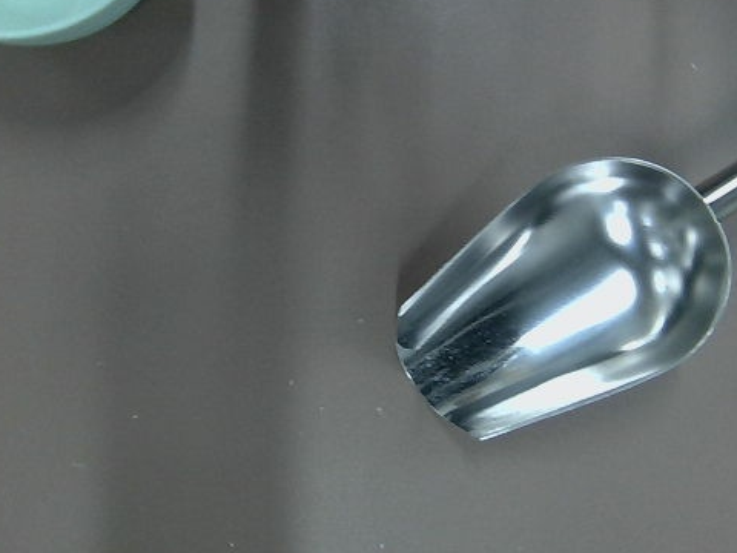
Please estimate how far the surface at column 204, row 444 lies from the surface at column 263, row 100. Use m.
0.166m.
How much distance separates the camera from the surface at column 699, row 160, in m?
0.340m.
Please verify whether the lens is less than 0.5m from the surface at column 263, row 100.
Yep.
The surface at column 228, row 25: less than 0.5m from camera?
Yep.
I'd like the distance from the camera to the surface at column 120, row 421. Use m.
0.338m.
